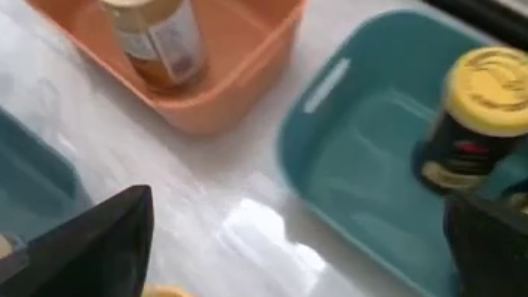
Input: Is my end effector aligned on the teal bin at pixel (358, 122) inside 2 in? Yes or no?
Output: no
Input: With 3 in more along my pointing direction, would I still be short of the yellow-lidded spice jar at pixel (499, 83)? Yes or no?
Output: yes
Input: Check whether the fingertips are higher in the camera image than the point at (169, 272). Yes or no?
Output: yes
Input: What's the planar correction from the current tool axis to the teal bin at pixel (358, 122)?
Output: 2.6 in right / 2.7 in down
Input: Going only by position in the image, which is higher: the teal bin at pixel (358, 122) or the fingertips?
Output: the teal bin at pixel (358, 122)
